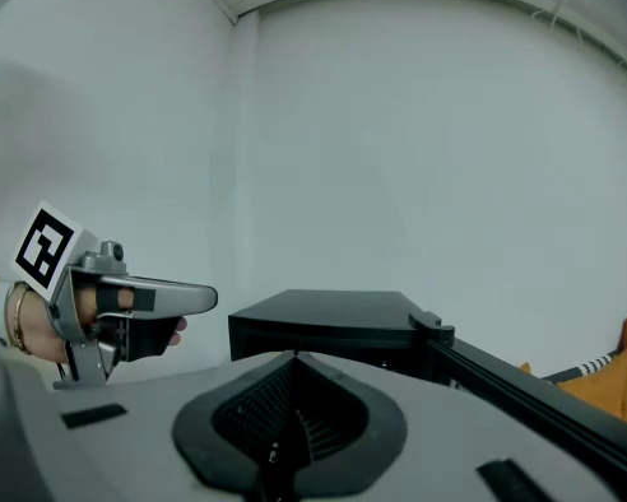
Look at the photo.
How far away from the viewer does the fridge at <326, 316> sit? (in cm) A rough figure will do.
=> 35 cm
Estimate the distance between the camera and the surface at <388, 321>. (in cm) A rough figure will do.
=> 31 cm
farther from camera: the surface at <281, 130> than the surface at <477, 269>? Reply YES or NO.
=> YES
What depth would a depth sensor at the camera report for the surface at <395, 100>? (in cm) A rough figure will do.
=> 59 cm
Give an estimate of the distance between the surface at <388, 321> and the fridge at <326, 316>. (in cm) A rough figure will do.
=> 11 cm
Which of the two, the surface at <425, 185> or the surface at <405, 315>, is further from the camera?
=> the surface at <425, 185>
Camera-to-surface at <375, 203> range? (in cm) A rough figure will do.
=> 62 cm
